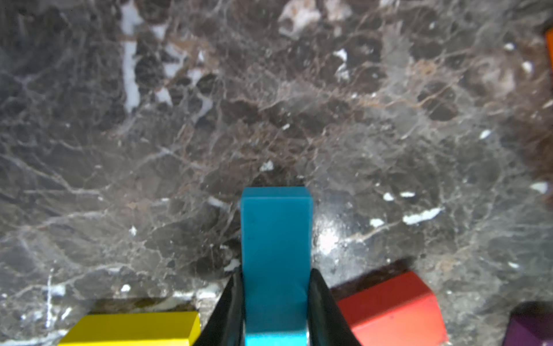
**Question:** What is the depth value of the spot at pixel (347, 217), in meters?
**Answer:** 0.096 meters

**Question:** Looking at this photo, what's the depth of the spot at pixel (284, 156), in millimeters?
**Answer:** 88 millimeters

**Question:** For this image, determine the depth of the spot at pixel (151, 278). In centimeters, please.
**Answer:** 9.9 centimeters

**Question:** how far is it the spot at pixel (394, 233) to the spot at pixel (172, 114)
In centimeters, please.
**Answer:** 11.7 centimeters

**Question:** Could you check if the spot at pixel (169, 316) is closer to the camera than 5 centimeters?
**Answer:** no

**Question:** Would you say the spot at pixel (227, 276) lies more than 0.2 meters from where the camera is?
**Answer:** no

